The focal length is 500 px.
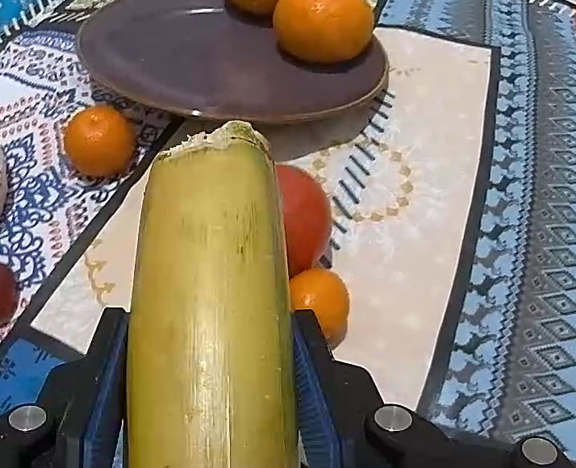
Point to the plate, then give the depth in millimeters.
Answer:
(187,57), 299 millimeters

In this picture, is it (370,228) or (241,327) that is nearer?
(241,327)

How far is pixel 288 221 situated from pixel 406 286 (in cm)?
6.8

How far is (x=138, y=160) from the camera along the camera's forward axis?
0.253m

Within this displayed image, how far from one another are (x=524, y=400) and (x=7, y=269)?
233mm

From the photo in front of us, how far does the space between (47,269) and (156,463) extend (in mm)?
153

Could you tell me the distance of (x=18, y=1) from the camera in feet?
1.094

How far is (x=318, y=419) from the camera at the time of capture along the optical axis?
8.6 cm

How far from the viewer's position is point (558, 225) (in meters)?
0.242

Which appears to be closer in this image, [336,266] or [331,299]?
[331,299]

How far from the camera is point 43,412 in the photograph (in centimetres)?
7.4

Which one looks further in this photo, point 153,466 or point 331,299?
point 331,299

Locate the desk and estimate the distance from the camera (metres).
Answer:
(429, 122), 0.278 metres

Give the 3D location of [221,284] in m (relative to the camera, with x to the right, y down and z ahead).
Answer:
(-0.014, 0.010, 0.103)

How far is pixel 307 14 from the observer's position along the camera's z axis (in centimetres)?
28.3

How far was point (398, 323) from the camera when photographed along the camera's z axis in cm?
21.2

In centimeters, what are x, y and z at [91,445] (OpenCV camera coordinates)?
(-3.1, 3.5, 7.2)

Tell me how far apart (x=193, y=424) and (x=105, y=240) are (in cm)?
15.4

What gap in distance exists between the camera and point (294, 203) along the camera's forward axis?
0.196 metres
